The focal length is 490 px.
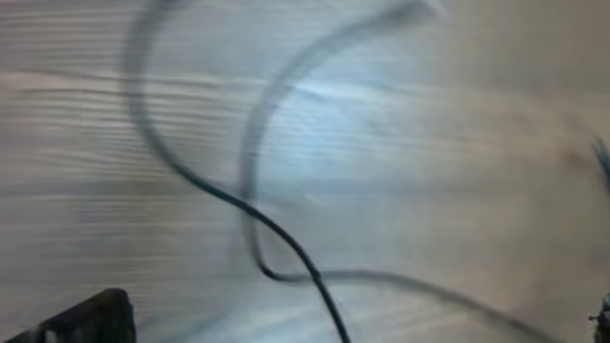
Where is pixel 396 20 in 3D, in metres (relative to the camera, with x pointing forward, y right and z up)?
(0.364, 0.070, 0.115)

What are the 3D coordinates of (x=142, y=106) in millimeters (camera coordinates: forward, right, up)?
(343, -107, 44)

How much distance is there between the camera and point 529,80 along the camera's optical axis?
0.38m

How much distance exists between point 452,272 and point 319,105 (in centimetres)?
16.8

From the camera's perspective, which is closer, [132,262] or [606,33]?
[132,262]

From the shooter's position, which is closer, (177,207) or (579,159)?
(177,207)

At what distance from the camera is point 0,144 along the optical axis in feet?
1.09

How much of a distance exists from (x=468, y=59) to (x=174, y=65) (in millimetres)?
220

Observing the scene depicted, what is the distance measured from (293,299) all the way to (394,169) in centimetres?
12.1

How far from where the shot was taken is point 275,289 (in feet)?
1.19

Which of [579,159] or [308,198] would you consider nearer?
[308,198]

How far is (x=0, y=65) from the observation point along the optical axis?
1.083 ft

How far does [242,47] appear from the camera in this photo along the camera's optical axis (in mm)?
350

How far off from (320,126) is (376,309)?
0.473 ft

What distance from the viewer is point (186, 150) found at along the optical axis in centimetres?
34.8

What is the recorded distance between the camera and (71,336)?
8.2cm

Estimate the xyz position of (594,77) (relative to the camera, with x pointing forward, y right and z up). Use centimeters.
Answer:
(39.1, 24.9, 8.1)

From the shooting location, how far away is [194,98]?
34.7cm

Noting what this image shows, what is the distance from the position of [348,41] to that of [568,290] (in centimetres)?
27.9

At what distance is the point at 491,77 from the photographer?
377 mm

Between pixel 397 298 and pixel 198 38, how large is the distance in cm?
23.9
